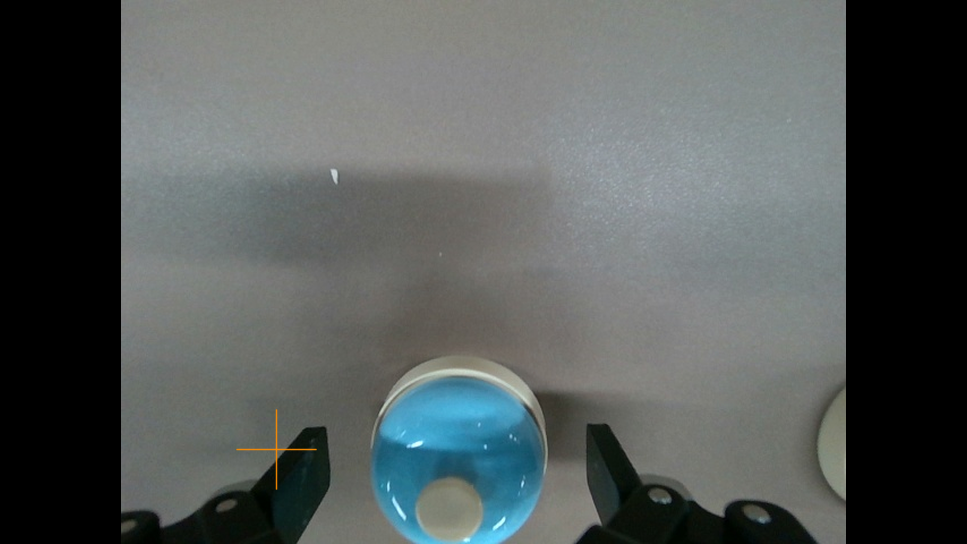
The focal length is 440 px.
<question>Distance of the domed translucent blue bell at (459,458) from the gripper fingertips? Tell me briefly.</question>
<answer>About 3.3 cm.</answer>
